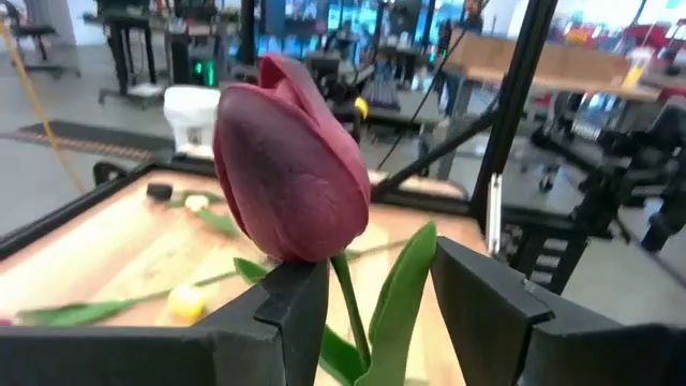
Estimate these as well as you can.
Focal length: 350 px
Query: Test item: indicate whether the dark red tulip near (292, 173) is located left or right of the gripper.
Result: For the dark red tulip near (292, 173), it's left.
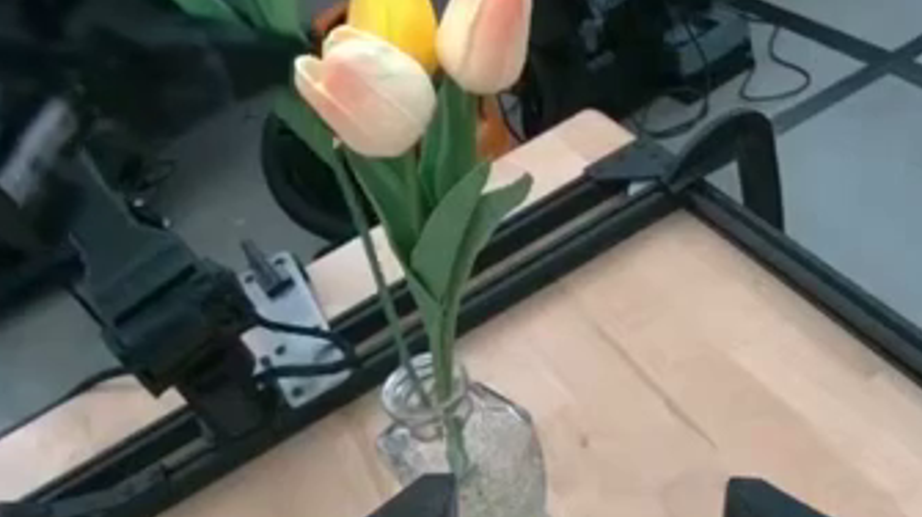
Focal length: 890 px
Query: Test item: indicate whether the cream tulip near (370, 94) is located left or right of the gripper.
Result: For the cream tulip near (370, 94), it's left.
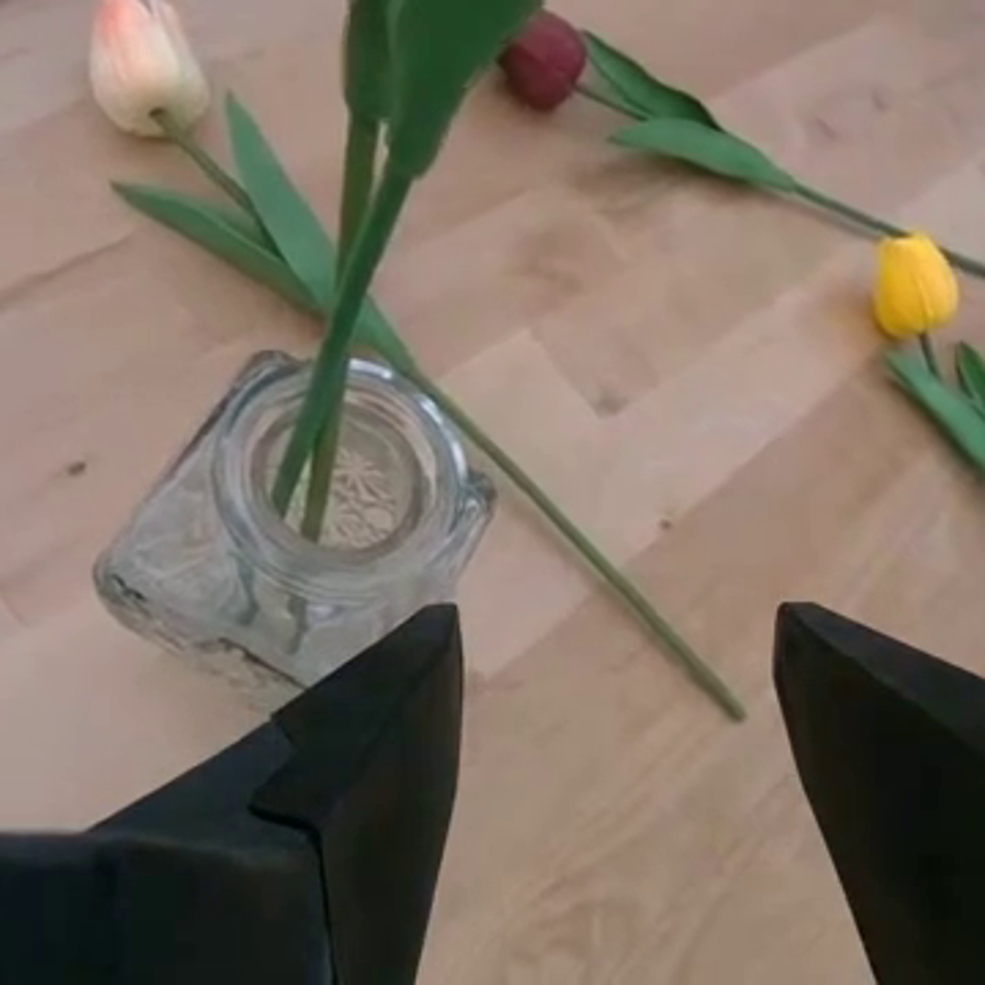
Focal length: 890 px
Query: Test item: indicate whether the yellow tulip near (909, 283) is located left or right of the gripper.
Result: For the yellow tulip near (909, 283), it's right.
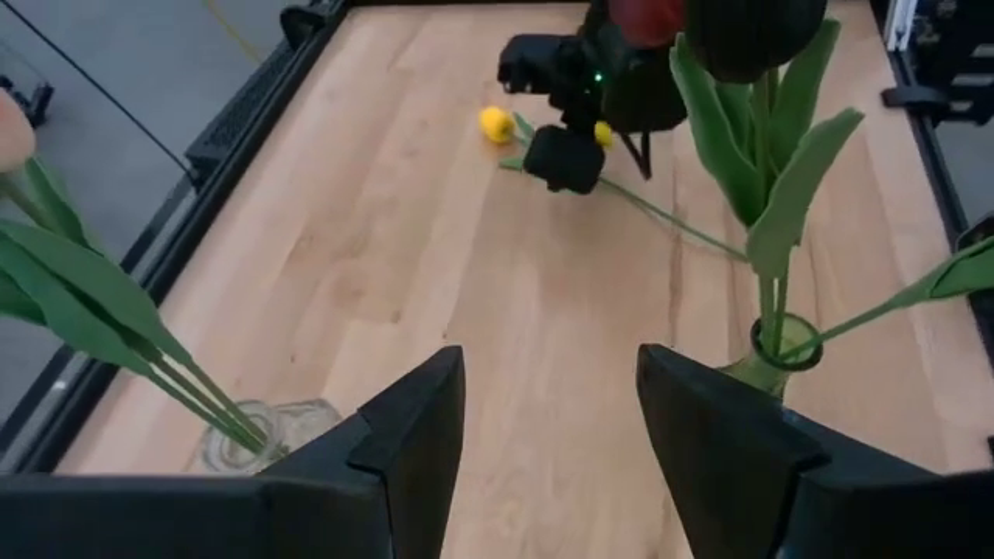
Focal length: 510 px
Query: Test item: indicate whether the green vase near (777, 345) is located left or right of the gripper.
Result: For the green vase near (777, 345), it's right.
